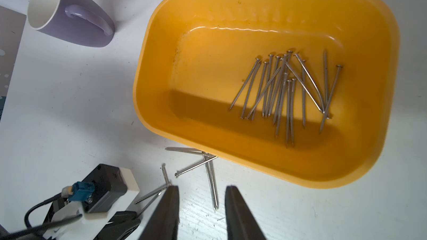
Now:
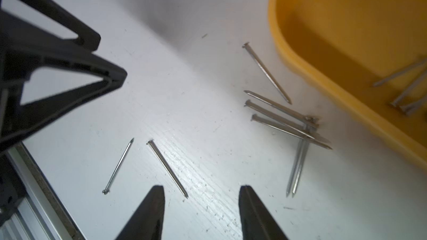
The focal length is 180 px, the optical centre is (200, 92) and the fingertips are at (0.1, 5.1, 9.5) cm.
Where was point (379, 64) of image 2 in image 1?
[227, 96]
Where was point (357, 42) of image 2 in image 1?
[211, 88]
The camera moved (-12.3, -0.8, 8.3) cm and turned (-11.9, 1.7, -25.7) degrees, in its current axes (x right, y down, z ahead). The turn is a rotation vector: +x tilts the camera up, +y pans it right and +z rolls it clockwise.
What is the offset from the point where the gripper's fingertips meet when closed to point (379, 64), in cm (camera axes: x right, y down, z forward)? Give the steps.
Same point in image 1: (227, 96)
Lens distortion: small
With the camera's turn undone = (227, 96) rotated by (11.9, -1.7, 25.7) degrees = (226, 70)
Disparity in x = 226 - 379 = -153 px
Pixels from centre = 226 - 200 = 26 px
Depth = (focal length × move right - pixels from centre × move ahead) / disparity = (180 × (-12.3) - 26 × 8.3) / (-153) = (-2214 - 215.8) / (-153) = -2429.8 / (-153) = 15.9 cm
Right of the camera ≈ 15.8 cm
Down from the camera ≈ -2.3 cm
Offset = (right, down, depth) - fingertips = (15.8, -2.3, 15.9) - (0.1, 5.1, 9.5) = (15.7, -7.4, 6.4) cm
Would the fingertips close on that exact spot? no
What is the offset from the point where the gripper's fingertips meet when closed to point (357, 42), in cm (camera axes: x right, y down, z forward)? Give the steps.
Same point in image 1: (211, 88)
Lens distortion: small
With the camera's turn undone = (211, 88) rotated by (11.9, -1.7, 25.7) degrees = (215, 55)
Disparity in x = 215 - 357 = -142 px
Pixels from centre = 215 - 200 = 15 px
Depth = (focal length × move right - pixels from centre × move ahead) / disparity = (180 × (-12.3) - 15 × 8.3) / (-142) = (-2214 - 124.5) / (-142) = -2338.5 / (-142) = 16.5 cm
Right of the camera ≈ 14.4 cm
Down from the camera ≈ -4.3 cm
Offset = (right, down, depth) - fingertips = (14.4, -4.3, 16.5) - (0.1, 5.1, 9.5) = (14.3, -9.4, 7.0) cm
Would the fingertips close on that exact spot? no
